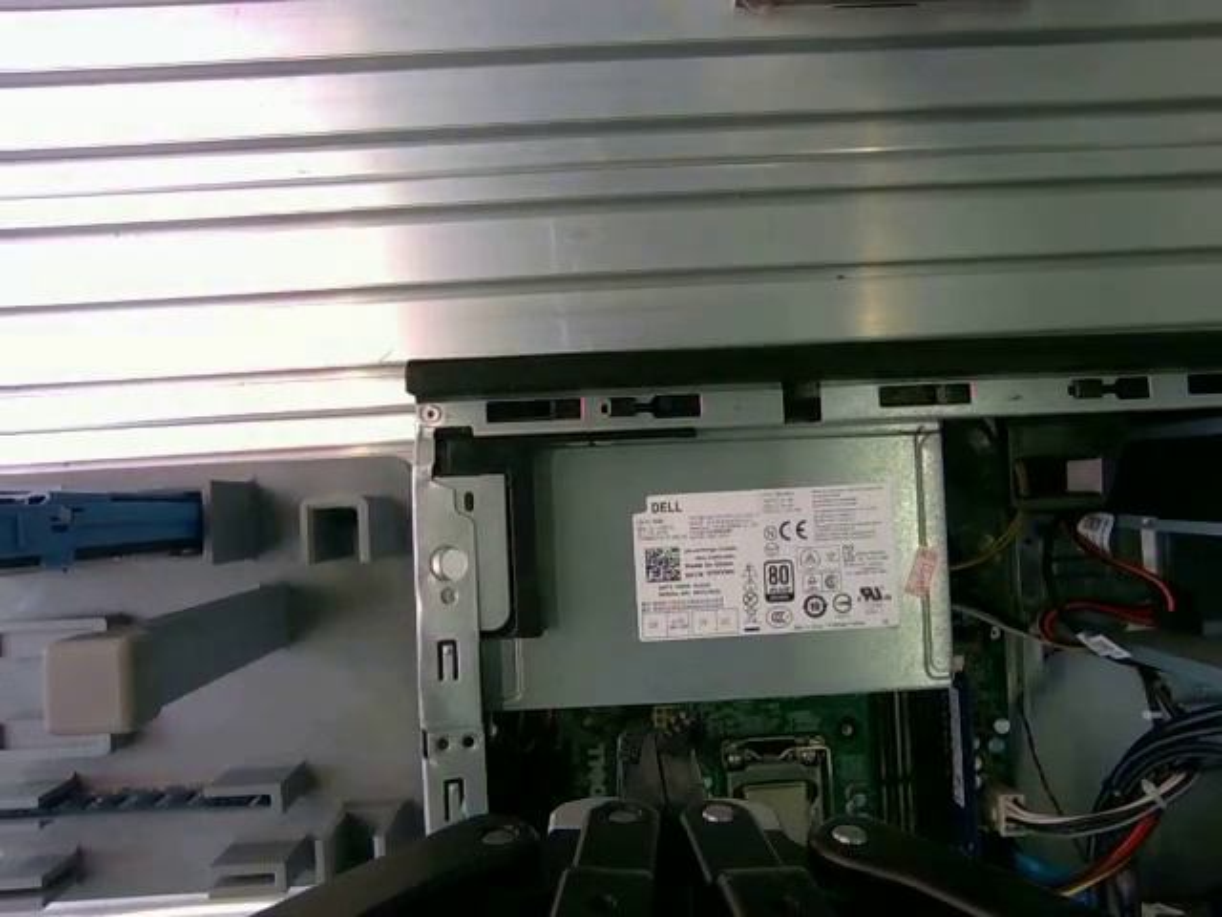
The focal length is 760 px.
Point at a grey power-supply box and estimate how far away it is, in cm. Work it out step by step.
Pixel: (736, 564)
Endpoints: (543, 574), (926, 555)
Size in pixels = √((926 - 543)² + (574 - 555)²) = 383 px
Actual size ≈ 11.3 cm
Depth = focal length · actual size / size in pixels = 760 · 11.3 / 383 = 22.4 cm
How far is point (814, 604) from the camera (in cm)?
22.2
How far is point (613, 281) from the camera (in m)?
0.382
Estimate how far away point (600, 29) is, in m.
0.384
